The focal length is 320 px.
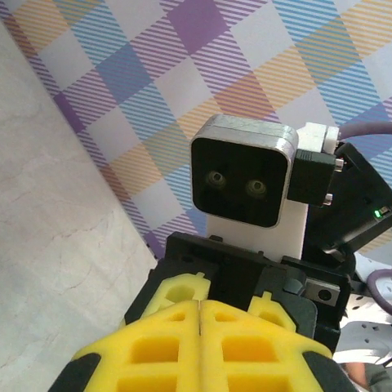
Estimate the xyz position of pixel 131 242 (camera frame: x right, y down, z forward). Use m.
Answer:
(-0.117, 0.084, 0.588)

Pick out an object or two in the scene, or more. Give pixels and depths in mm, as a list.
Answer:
- pastel plaid wall (186, 49): 620 mm

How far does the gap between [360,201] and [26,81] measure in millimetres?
555

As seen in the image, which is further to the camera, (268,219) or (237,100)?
(237,100)

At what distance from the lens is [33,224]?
0.39m

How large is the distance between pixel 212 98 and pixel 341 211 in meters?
0.48

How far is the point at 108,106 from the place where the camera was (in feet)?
2.18

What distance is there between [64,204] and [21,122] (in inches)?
5.37

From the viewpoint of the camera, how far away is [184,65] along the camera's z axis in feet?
2.06

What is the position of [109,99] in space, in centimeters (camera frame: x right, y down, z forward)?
(-17.8, -20.0, 66.1)

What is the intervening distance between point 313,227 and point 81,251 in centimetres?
34.2

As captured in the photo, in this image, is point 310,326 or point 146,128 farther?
point 146,128

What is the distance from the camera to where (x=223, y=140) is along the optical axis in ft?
0.41

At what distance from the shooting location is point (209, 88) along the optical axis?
0.63 metres

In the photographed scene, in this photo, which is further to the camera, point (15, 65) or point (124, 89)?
point (124, 89)

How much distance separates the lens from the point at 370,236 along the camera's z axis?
0.701 feet

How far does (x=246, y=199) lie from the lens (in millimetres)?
136

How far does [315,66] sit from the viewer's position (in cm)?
59.6
